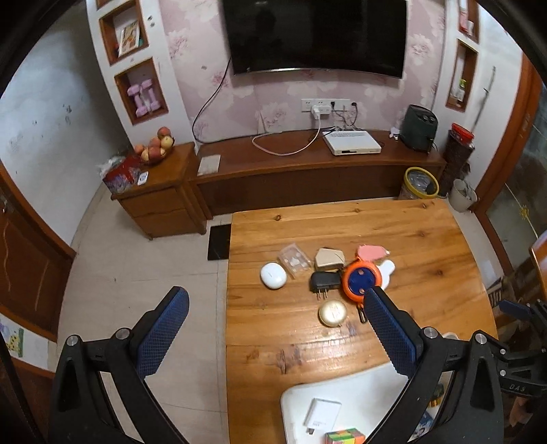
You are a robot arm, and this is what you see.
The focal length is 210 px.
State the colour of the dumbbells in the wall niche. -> Pink or light purple
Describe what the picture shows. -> A wide view of a living room shows dark gripper parts over a wooden table with assorted small objects and a white tray, with a wall-mounted television and a long wooden bench beyond.
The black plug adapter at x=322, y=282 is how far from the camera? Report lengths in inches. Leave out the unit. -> 14.5
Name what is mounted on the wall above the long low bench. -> A large black television
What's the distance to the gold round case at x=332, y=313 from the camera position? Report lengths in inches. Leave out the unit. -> 13.3
